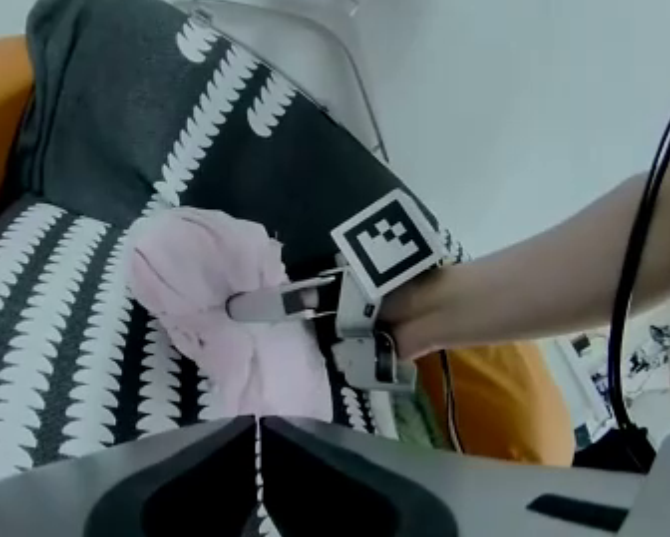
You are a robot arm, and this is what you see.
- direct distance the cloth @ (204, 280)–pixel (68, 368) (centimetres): 16.1
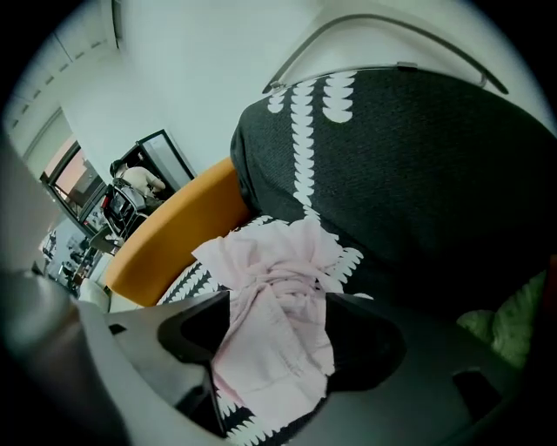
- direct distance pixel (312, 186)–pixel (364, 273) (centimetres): 19.1
